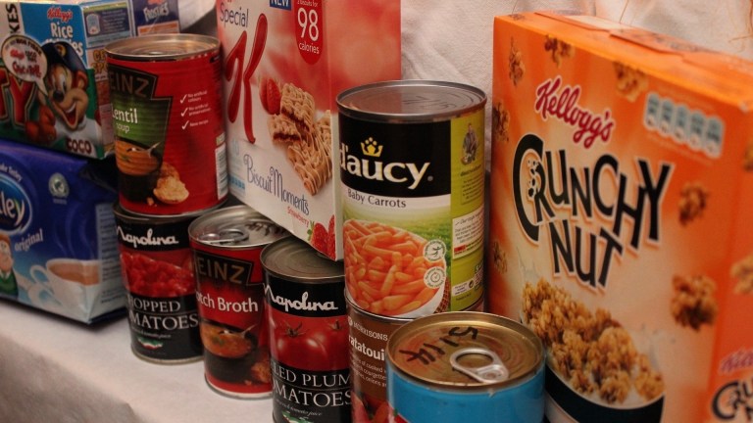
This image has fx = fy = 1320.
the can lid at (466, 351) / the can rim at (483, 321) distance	2.9 cm
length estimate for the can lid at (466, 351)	7.3 cm
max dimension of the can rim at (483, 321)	7.5 cm
